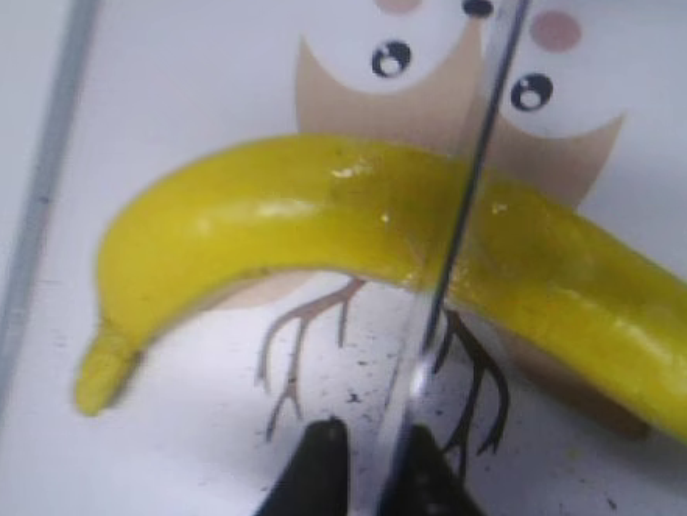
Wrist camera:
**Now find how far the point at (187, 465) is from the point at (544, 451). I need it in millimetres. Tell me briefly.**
Close to 92 millimetres.

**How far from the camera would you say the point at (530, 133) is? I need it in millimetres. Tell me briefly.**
Close to 194 millimetres.

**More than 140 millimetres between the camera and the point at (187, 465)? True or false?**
true

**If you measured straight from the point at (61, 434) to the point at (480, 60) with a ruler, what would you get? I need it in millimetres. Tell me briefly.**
Approximately 145 millimetres.

